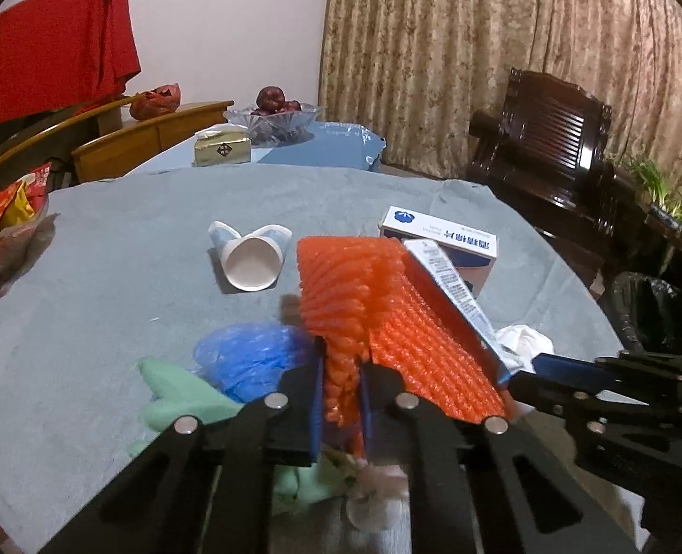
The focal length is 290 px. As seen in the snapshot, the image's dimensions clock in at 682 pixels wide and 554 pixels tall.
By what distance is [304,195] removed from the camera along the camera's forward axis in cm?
41.1

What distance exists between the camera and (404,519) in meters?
0.114

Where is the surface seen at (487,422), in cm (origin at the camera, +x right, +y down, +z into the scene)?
(4.0, 4.0, 6.5)

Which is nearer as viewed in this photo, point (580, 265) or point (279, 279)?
point (279, 279)

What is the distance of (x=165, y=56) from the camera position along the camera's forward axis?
1.041m

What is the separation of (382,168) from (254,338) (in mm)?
2197

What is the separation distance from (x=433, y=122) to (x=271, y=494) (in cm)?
229.3

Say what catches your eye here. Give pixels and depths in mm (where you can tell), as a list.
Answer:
- round table [102,296]: 229 mm
- crumpled blue plastic bag [249,358]: 147 mm
- white paper cup [251,263]: 239 mm
- orange foam net [386,315]
- limp green glove [182,396]

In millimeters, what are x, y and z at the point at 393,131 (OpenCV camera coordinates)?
(414, -1147, 2068)

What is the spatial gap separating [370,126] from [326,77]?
2.069 ft

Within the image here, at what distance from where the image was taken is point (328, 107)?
2.251 meters

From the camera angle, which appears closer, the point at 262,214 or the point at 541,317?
the point at 541,317

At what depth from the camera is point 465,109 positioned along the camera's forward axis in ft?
5.568

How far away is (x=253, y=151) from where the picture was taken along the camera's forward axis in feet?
2.026

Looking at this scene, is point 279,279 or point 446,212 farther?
point 446,212

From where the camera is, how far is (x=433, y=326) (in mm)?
147

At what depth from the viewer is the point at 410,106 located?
1895mm

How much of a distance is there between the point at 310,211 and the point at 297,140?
1.401 ft
